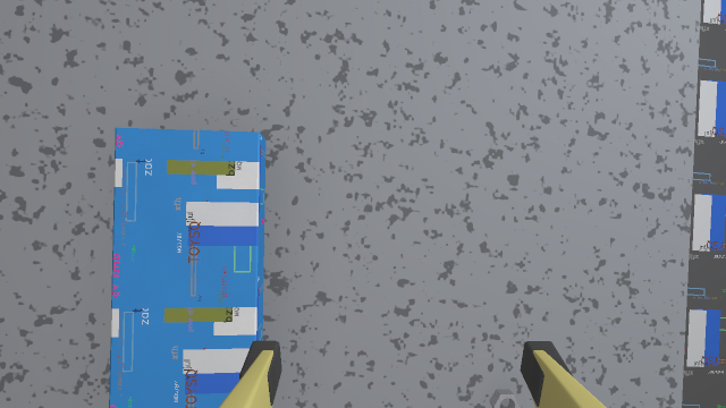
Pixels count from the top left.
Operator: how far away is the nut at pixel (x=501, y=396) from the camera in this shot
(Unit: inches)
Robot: Close to 8.8 inches.
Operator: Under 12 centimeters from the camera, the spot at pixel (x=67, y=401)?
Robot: nope
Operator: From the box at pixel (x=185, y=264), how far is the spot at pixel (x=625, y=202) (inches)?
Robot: 9.4 inches
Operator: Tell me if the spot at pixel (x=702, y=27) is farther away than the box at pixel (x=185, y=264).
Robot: yep
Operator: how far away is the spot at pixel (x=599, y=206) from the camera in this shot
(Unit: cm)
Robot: It's 24.0 centimeters away.
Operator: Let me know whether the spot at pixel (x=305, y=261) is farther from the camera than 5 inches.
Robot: yep
